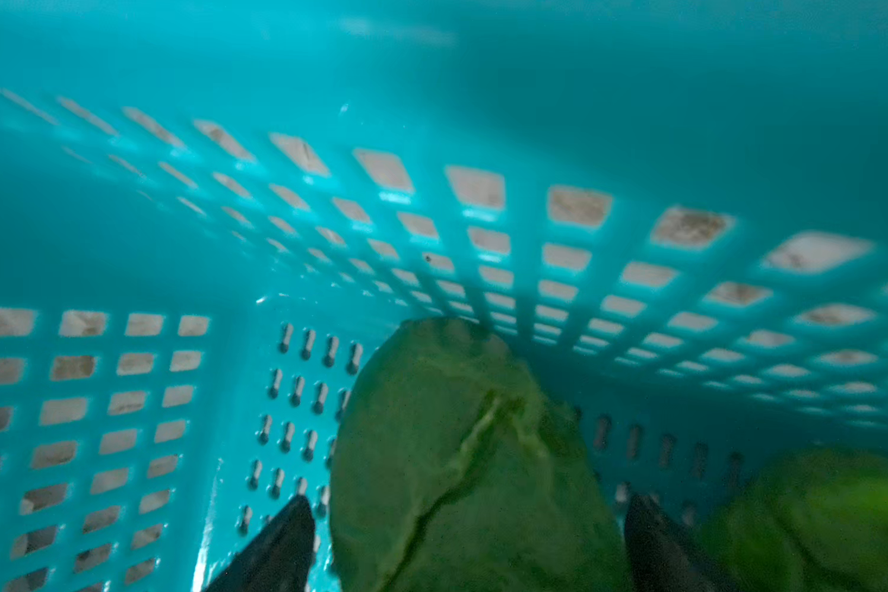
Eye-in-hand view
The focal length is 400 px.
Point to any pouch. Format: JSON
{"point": null}

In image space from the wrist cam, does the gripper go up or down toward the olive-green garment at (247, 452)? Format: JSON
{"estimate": null}

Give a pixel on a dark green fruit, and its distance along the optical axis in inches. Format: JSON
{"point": [477, 478], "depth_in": 3}

